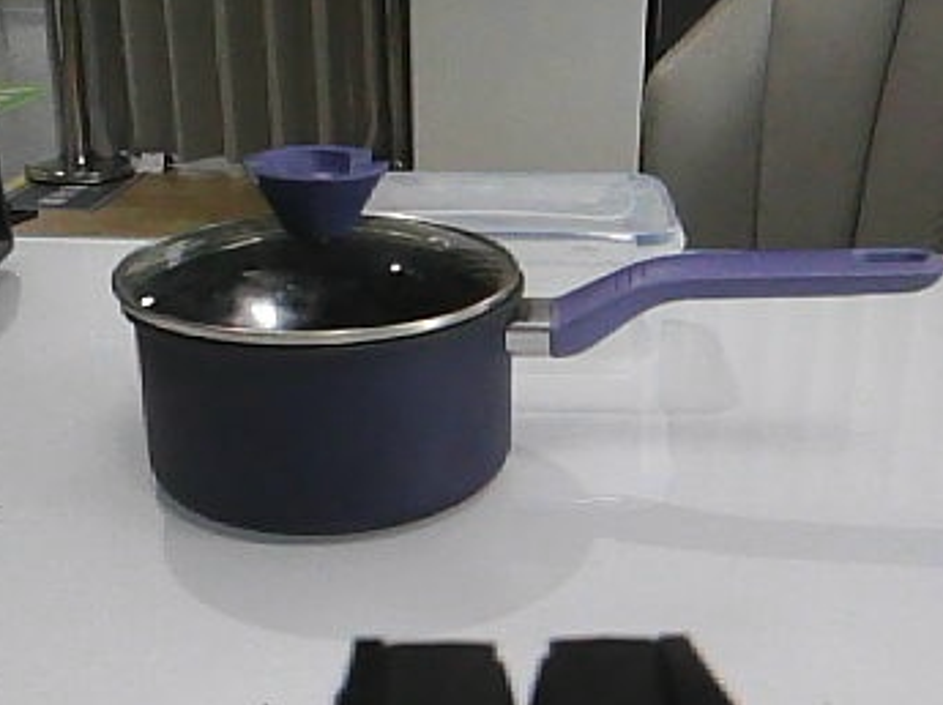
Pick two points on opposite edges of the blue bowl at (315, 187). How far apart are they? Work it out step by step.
True size ≈ 4.2 cm
Opposite edges: (317, 146), (317, 241)
Size in pixels = 241 − 146 = 95 px
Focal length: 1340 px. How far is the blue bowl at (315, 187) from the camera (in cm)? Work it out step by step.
Distance = focal length × true size / size in pixels = 1340 × 4.2 / 95 = 59.2 cm
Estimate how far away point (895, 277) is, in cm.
55.4
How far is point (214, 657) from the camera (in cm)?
46.8
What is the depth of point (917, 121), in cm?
156.5
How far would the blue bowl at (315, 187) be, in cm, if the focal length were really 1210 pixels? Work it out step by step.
Distance = focal length × true size / size in pixels = 1210 × 4.2 / 95 = 53.5 cm
